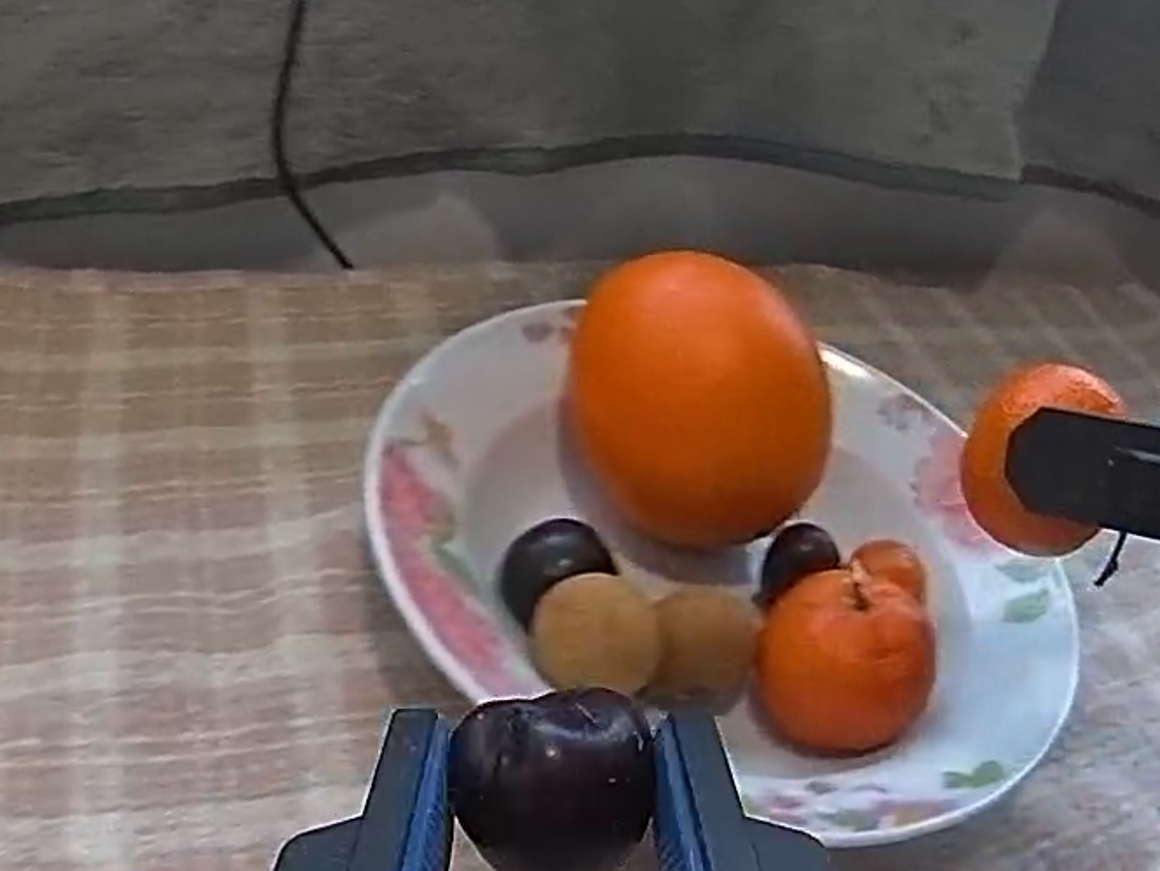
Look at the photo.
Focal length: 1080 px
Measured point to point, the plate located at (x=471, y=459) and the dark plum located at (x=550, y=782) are 16.0 cm apart.
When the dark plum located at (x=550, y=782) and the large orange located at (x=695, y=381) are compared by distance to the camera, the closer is the dark plum.
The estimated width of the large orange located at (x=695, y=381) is 6.5 cm.
